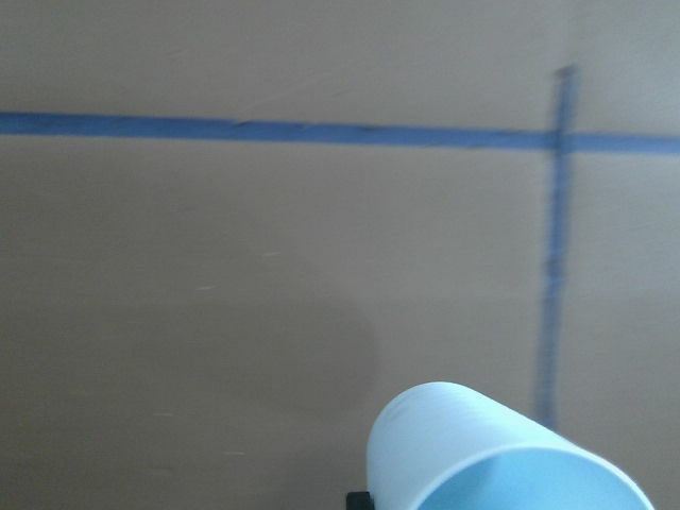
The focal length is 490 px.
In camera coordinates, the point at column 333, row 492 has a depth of 244 millimetres.
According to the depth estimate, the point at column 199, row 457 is 233 millimetres from the camera.
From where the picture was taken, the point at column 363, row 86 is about 238 millimetres away.
